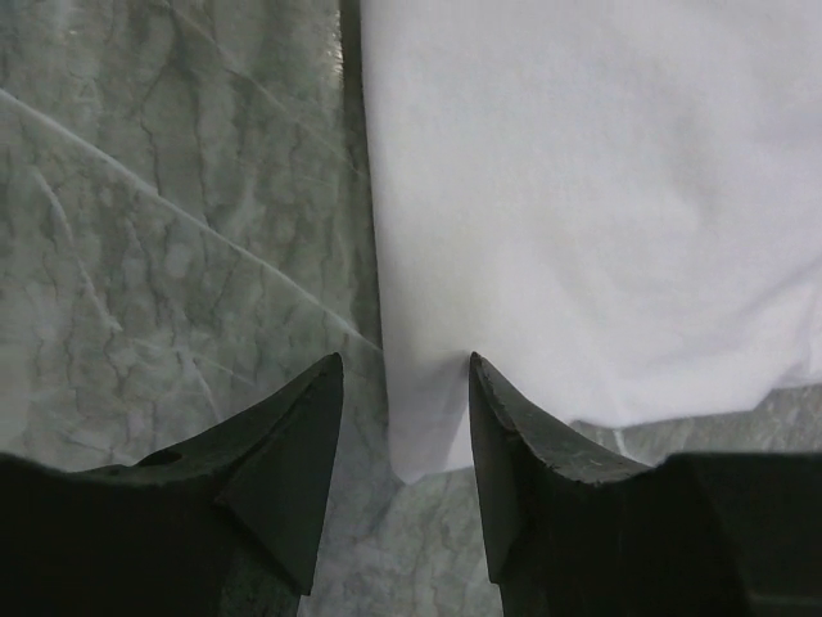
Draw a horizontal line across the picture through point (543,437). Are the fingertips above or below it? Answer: Above.
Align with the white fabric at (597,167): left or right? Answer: right
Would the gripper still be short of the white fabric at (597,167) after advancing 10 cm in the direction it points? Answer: No.
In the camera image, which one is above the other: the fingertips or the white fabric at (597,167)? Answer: The white fabric at (597,167).
